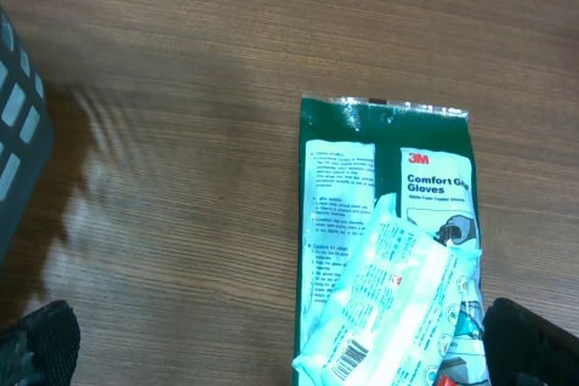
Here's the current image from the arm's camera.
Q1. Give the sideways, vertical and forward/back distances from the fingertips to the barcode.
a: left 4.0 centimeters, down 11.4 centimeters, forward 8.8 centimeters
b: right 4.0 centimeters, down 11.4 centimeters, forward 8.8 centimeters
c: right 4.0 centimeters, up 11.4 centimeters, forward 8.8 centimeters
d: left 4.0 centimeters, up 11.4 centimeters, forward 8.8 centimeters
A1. b: right 4.0 centimeters, down 11.4 centimeters, forward 8.8 centimeters

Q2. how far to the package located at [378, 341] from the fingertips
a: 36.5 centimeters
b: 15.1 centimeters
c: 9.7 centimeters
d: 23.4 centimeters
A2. b: 15.1 centimeters

